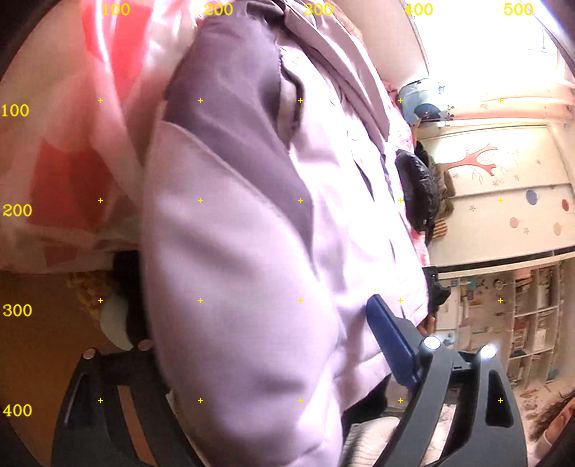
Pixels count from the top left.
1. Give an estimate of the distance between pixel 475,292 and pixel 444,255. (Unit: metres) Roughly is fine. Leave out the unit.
0.7
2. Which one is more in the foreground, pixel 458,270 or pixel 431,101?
pixel 431,101
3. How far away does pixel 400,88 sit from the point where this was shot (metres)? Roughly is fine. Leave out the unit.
1.2
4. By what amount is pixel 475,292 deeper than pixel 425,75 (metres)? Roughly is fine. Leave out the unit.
0.6
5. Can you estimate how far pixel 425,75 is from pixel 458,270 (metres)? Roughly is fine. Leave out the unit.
1.6
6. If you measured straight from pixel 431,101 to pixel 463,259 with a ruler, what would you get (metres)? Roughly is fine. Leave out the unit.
1.3
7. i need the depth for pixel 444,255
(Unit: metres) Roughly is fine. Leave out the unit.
1.6
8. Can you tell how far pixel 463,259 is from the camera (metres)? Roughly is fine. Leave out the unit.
1.5
